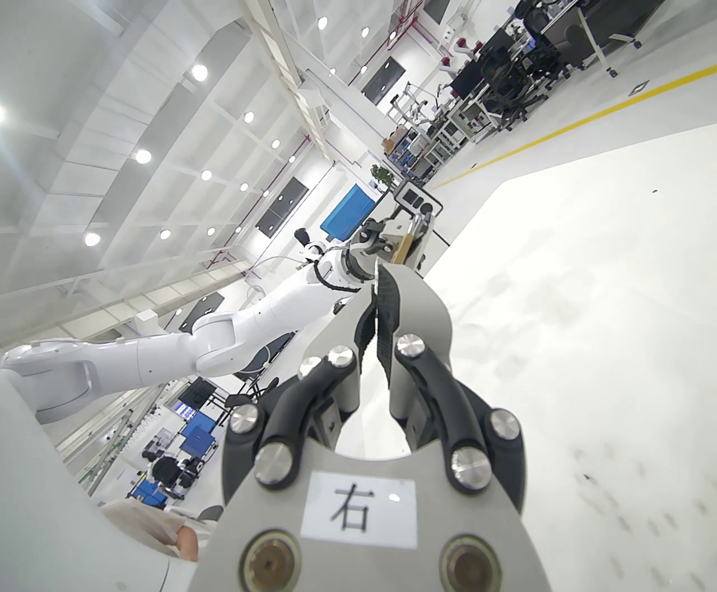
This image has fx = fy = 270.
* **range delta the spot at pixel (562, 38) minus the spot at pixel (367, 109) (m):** -1.98
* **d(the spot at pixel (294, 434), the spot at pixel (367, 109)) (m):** 5.51
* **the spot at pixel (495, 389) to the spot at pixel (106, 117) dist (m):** 3.94
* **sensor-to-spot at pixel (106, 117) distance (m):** 2.46
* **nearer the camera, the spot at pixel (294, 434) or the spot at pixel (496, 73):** spot at pixel (294, 434)
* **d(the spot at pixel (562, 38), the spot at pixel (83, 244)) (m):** 6.32
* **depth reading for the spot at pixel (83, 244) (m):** 3.35
